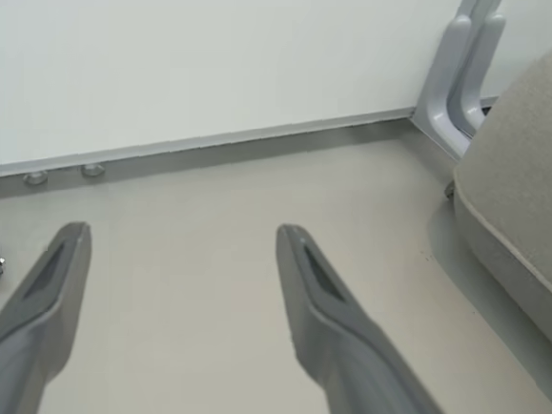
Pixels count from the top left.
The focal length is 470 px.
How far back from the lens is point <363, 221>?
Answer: 31.2 in
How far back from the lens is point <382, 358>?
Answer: 3.2 in
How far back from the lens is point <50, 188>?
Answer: 29.7 in
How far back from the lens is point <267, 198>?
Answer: 31.6 in
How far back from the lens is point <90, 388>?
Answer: 20.0 in
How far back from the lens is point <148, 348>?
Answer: 22.1 in
